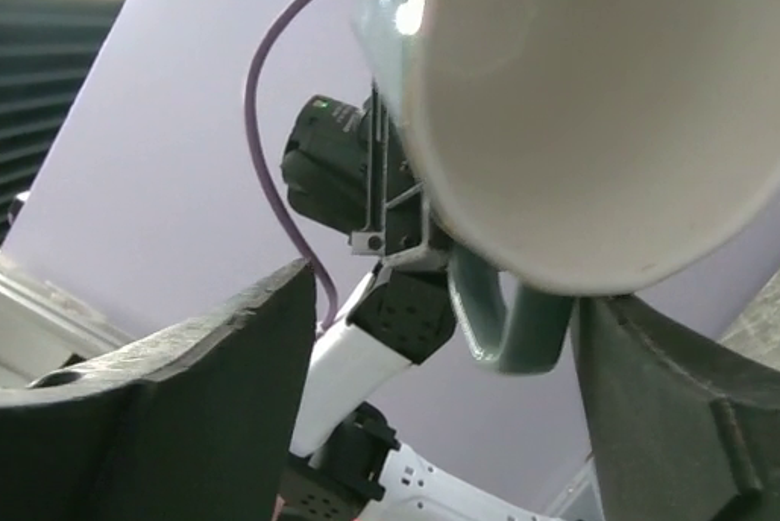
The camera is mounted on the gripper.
Input: The handle: nearer than 1 cm to the end effector's fingertips? Write 1 for yes and 0 for no.
Output: 0
Input: The mug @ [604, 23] sideways from the fingers: how far?
Output: right: 3.9 cm
Input: tcp to the mug along the approach axis, how far
Output: 4.3 cm
